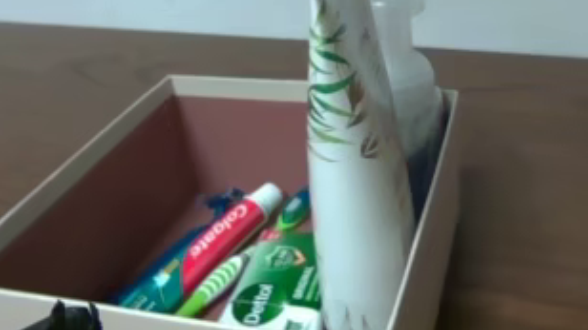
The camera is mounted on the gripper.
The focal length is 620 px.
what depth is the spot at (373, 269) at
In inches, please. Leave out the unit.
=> 10
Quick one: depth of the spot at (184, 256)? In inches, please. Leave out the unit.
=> 15
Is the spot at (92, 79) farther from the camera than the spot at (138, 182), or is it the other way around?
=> spot at (92, 79)
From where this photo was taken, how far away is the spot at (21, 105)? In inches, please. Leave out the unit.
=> 25
